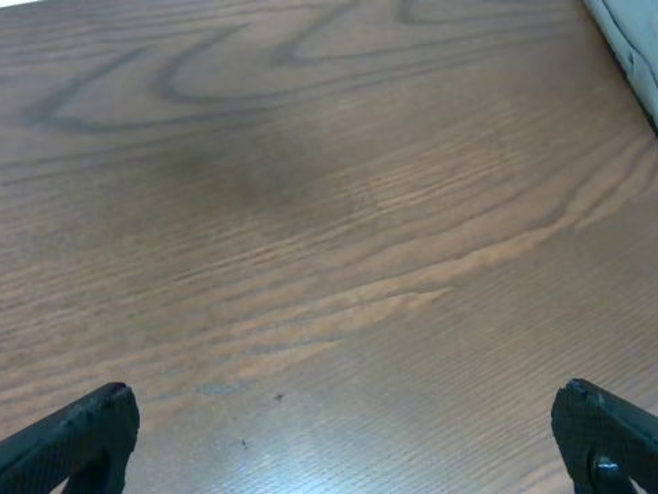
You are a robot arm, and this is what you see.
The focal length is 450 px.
* **the surface at (252,406) camera depth:** 31 centimeters
* **the surface at (85,390) camera depth:** 30 centimeters
* **the surface at (536,456) camera depth:** 33 centimeters
